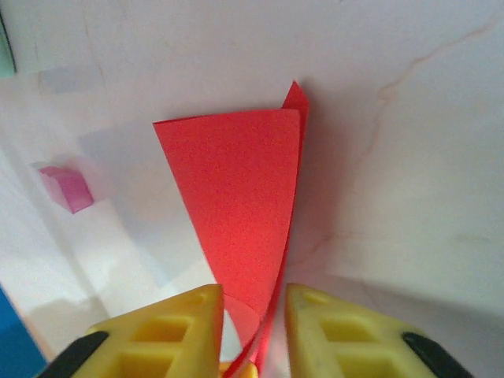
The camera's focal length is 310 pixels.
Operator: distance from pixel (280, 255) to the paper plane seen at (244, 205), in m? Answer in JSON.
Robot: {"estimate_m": 0.025}
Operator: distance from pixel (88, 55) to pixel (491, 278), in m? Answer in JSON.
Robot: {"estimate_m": 0.212}
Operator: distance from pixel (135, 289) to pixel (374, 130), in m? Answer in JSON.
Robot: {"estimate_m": 0.357}
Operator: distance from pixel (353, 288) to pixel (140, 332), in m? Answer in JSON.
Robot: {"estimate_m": 0.073}
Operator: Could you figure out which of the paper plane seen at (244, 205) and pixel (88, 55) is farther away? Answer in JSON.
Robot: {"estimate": "pixel (88, 55)"}
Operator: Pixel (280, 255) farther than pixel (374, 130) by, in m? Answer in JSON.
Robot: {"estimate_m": 0.046}
